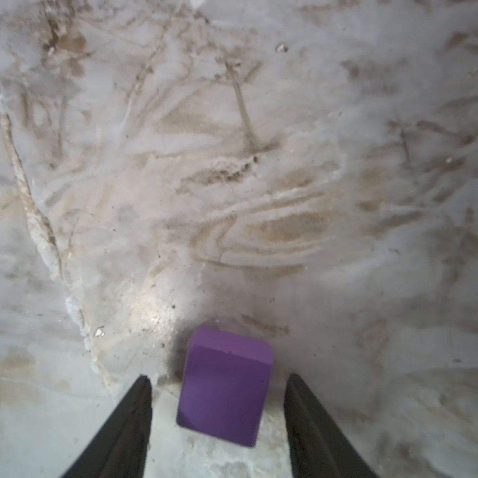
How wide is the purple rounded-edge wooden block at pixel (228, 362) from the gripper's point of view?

2.9 centimetres

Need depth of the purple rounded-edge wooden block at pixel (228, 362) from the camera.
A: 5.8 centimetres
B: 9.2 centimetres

B

